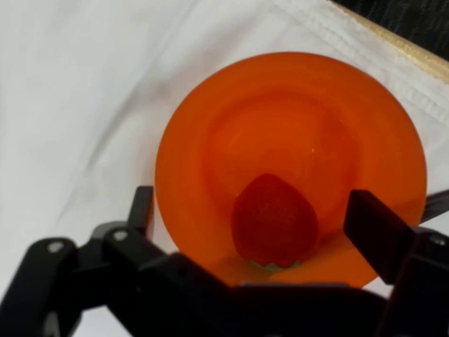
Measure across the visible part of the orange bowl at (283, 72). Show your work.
Actual span ≈ 12.3 cm
Edges: (155, 165), (425, 172)
Span in pixels = √((425 − 155)² + (172 − 165)²) = 270 px
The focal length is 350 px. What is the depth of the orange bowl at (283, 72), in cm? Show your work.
Depth = focal length × actual span / span in pixels = 350 × 12.3 / 270 = 15.9 cm
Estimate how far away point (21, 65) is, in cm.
22.8
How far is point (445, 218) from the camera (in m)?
0.193
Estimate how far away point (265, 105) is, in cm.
18.1
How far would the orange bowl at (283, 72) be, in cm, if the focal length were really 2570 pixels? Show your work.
Depth = focal length × actual span / span in pixels = 2570 × 12.3 / 270 = 117.1 cm
